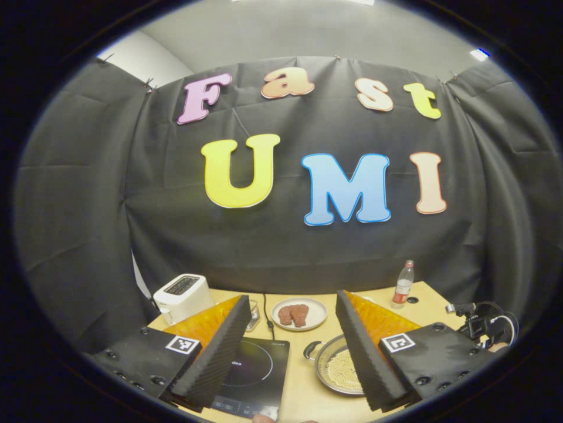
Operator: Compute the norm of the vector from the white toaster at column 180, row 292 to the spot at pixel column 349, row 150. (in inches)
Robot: About 37.6 in
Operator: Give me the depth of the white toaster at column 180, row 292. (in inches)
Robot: About 21.9 in
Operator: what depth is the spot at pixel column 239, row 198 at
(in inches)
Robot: About 31.7 in
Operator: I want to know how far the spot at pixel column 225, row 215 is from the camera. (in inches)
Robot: About 32.1 in
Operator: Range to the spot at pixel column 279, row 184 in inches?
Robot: About 31.2 in
